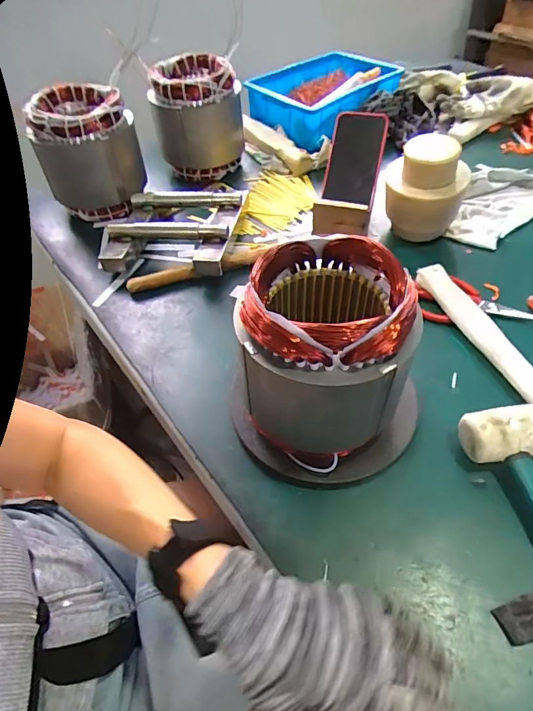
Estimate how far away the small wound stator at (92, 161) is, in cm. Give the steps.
Endpoints: (89, 83), (89, 222)
Actual size ≈ 21.8 cm
Size in pixels = 222 − 83 = 139 px
Focal length ≈ 440 px
Depth = focal length × actual size ÷ size in pixels = 440 × 21.8 ÷ 139 = 69.0 cm
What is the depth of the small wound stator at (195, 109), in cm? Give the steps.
Endpoints: (195, 53), (195, 182)
Actual size ≈ 22.3 cm
Size in pixels = 182 − 53 = 129 px
Depth = focal length × actual size ÷ size in pixels = 440 × 22.3 ÷ 129 = 76.1 cm
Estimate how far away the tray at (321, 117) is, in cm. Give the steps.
Endpoints: (254, 119), (401, 66)
Actual size ≈ 31.8 cm
Size in pixels = √((401 − 254)² + (119 − 66)²) = 156 px
Depth = focal length × actual size ÷ size in pixels = 440 × 31.8 ÷ 156 = 89.7 cm
